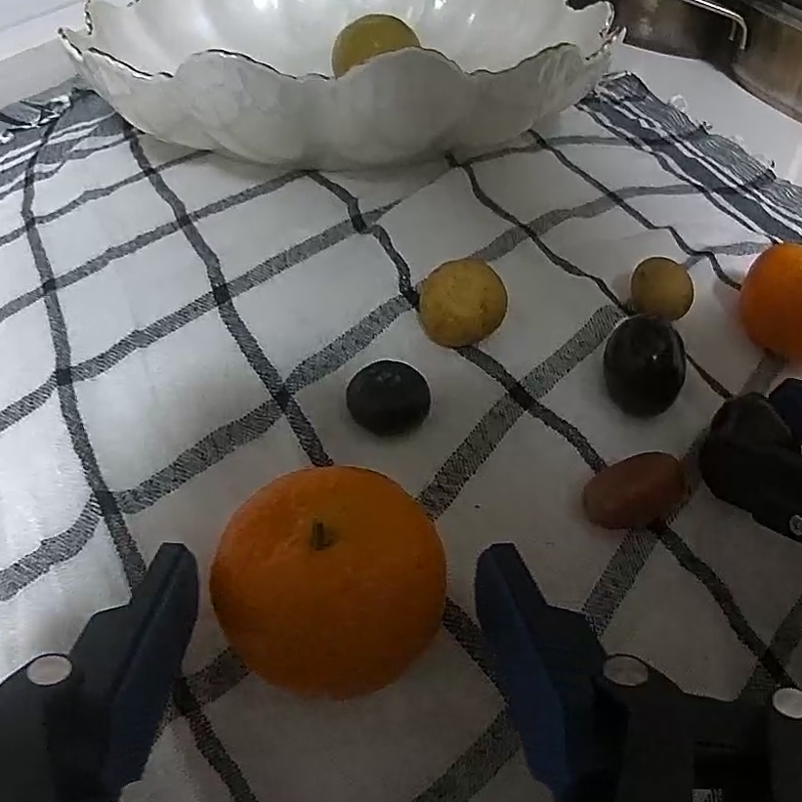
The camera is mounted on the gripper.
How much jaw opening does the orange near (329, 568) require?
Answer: 4.3 cm
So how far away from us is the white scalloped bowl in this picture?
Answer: 16.8 cm
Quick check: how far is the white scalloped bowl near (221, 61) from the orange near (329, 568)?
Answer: 15.8 cm
